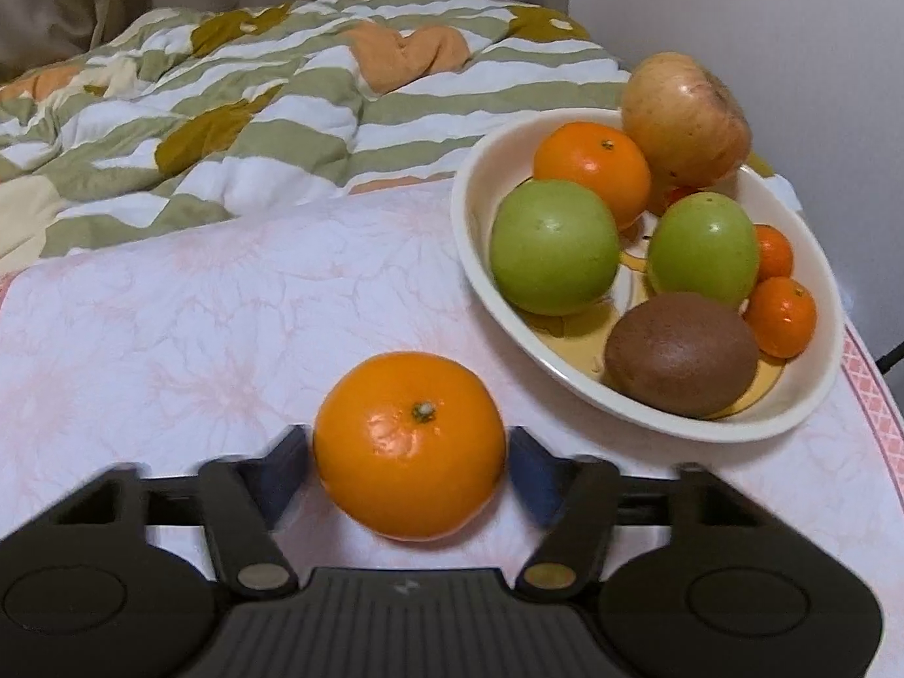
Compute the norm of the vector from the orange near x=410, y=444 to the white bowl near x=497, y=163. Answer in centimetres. From the orange near x=410, y=444 to the white bowl near x=497, y=163 it is 16.0cm.
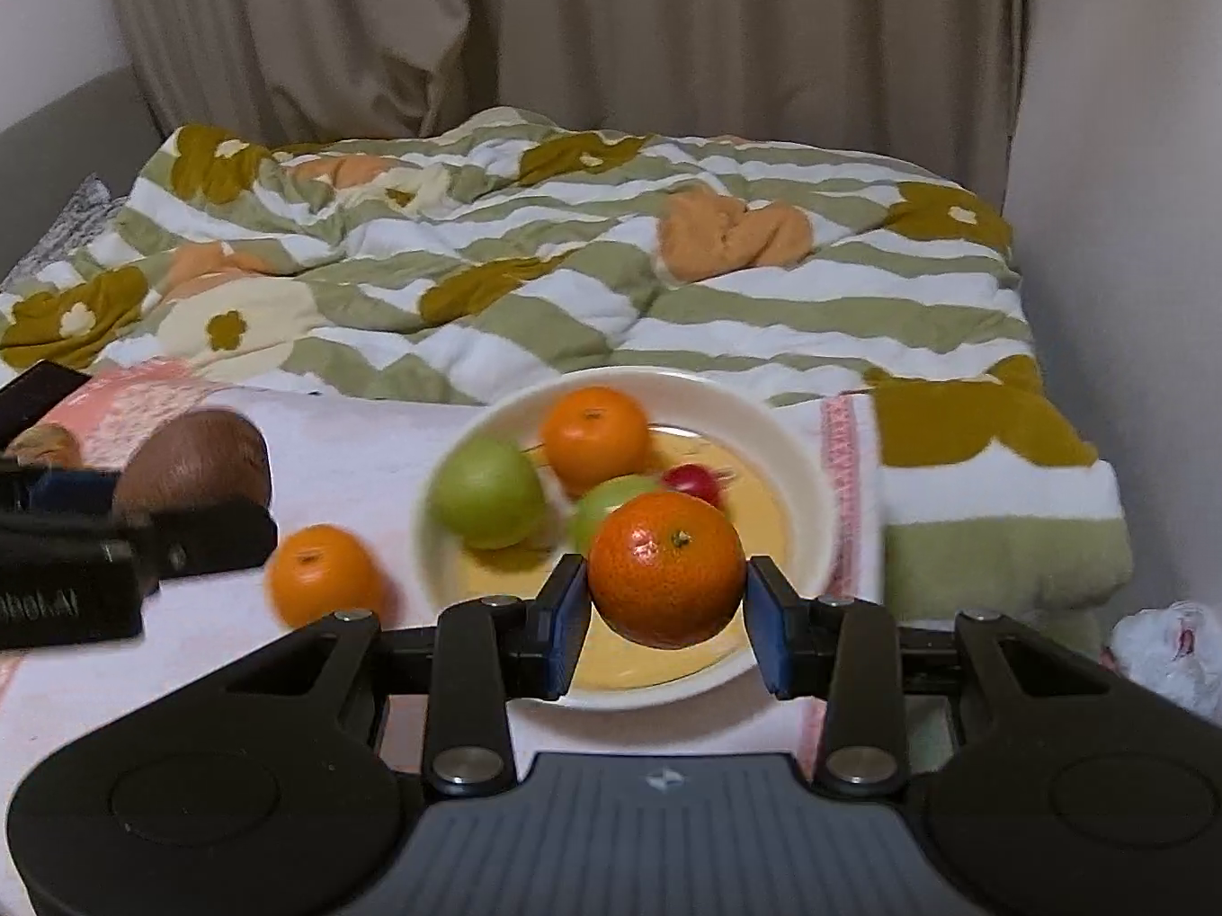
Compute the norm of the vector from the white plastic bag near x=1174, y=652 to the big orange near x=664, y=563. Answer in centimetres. From the white plastic bag near x=1174, y=652 to the big orange near x=664, y=563 it is 65.6cm.
